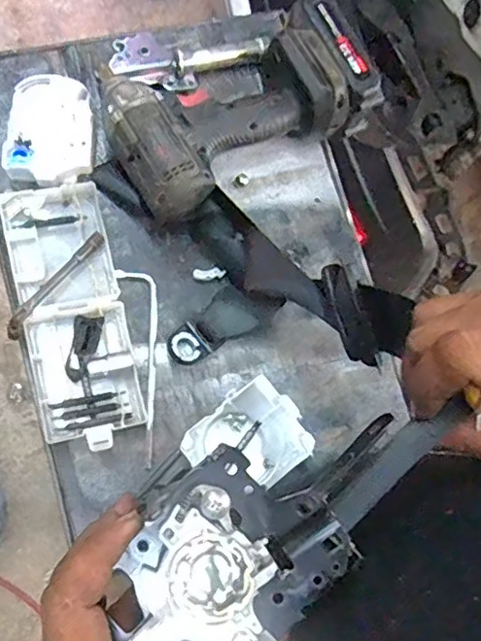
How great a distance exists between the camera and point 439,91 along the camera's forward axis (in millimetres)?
1082

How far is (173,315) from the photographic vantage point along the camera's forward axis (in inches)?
21.13

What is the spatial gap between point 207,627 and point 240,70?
0.515m

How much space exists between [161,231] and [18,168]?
5.37 inches

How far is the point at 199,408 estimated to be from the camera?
519 millimetres

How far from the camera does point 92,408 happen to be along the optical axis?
489mm

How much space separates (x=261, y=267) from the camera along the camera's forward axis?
0.482 metres

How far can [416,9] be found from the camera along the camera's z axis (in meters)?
1.073

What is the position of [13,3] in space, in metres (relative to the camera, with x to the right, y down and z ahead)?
(-0.605, -0.837, 1.585)

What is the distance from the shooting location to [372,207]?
112.8 centimetres

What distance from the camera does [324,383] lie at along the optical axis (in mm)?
548

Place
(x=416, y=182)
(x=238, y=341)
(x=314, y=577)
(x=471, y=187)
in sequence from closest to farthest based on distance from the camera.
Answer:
1. (x=314, y=577)
2. (x=238, y=341)
3. (x=416, y=182)
4. (x=471, y=187)

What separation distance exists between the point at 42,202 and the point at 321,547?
0.394 meters

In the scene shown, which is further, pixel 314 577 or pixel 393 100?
pixel 393 100

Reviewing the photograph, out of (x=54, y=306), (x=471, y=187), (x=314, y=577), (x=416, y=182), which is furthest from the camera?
(x=471, y=187)

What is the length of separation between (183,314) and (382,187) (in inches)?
26.29

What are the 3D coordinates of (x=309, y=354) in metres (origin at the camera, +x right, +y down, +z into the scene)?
(0.062, 0.033, 0.550)

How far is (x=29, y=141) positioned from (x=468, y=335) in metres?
0.408

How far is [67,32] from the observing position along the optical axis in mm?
1598

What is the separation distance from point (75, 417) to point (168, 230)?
19.2 cm

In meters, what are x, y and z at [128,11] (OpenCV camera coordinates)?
(-0.307, -0.835, 1.647)

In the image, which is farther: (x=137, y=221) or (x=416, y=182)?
(x=416, y=182)
